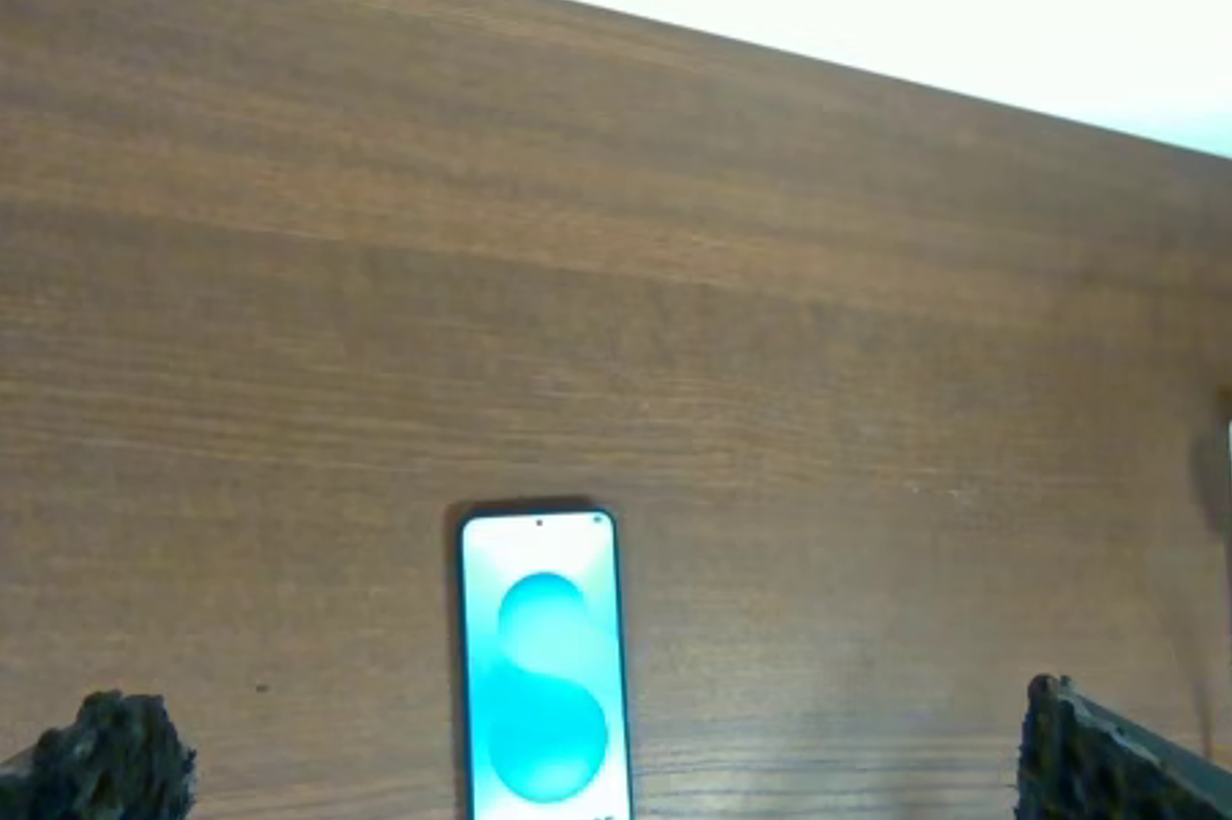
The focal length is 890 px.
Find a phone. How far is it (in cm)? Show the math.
Pixel: (541, 589)
Endpoints: (466, 695), (626, 687)
Span in the image = sqrt((626 - 466)**2 + (695 - 687)**2) = 160 px
Actual span ~ 7.5 cm
Depth = focal length * actual span / span in the image = 890 * 7.5 / 160 = 41.7 cm
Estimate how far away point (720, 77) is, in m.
0.495
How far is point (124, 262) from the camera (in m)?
0.377
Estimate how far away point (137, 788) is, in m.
0.088
